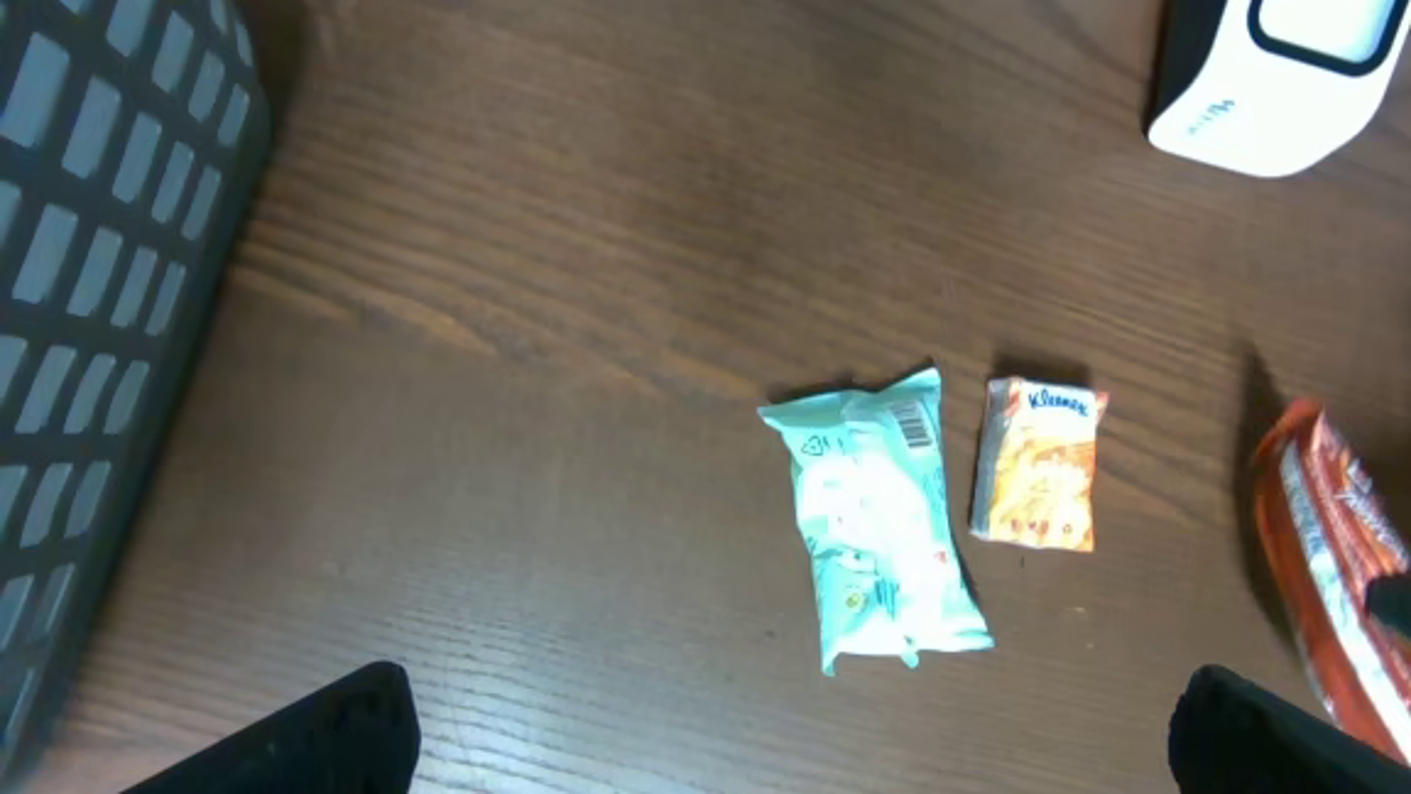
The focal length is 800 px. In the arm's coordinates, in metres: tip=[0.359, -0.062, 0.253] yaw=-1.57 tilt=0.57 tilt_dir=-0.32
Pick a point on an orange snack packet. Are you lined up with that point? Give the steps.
Orange snack packet: at (1032, 510)
Spot straight below the gripper: (668, 553)
Offset right in the picture ≈ 0.155 m
Offset up in the picture ≈ 0.020 m
Picture right, in the arm's axes = (cos(yaw), sin(yaw)) = (cos(-1.57), sin(-1.57)) = (0.001, -1.000)
Picture up, in the arm's axes = (-sin(yaw), cos(yaw)) = (1.000, 0.001)
Move = offset right * picture right + offset up * picture up = 0.155 * (0.001, -1.000) + 0.020 * (1.000, 0.001) = (0.020, -0.155) m
Target = tip + move = (0.359, -0.062) + (0.020, -0.155) = (0.379, -0.217) m
Distance to move = sqrt(0.020^2 + (-0.155)^2) = 0.156 m
Lined up (within 0.02 m)? 0.156 >= 0.02, so no
